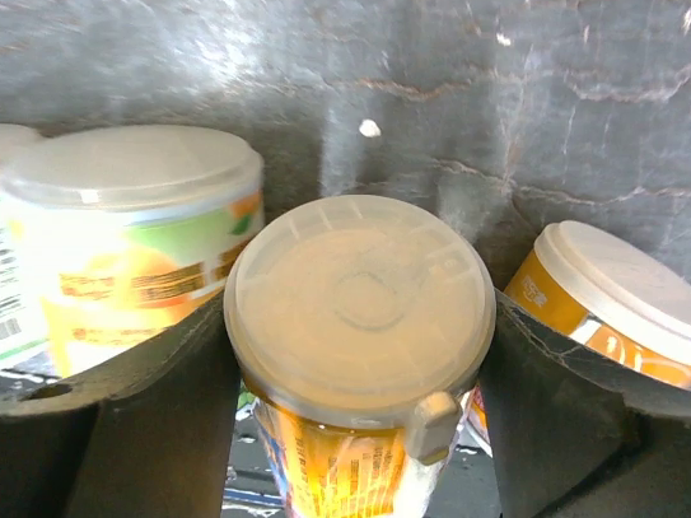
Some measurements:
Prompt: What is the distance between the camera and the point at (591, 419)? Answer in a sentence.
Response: Looking through the camera, the point at (591, 419) is about 72 millimetres away.

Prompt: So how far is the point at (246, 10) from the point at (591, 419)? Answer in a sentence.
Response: The distance separating the point at (246, 10) and the point at (591, 419) is roughly 162 millimetres.

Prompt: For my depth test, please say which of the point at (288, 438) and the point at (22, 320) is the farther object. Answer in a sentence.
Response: Checking the point at (288, 438) against the point at (22, 320), the farther from the camera turns out to be the point at (22, 320).

